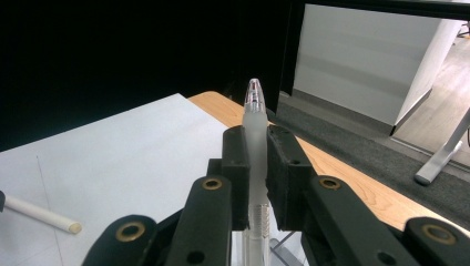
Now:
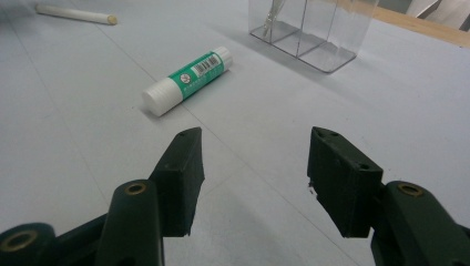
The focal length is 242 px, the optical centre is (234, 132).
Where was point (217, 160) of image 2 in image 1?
out of view
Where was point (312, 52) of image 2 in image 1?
out of view
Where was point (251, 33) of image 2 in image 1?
out of view
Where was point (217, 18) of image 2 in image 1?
hidden
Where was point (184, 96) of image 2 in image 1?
out of view
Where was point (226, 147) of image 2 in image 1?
out of view
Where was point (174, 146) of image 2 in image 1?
on the gripper
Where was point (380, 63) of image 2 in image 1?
out of view
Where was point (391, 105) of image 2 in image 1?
out of view
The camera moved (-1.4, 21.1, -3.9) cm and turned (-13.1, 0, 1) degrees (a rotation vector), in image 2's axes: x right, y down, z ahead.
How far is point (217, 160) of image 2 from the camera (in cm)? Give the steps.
Same point in image 1: out of view, so can't triangulate
Depth ≈ 18.4 cm
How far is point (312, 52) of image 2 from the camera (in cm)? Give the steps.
Same point in image 1: out of view, so can't triangulate
Depth ≈ 25.4 cm
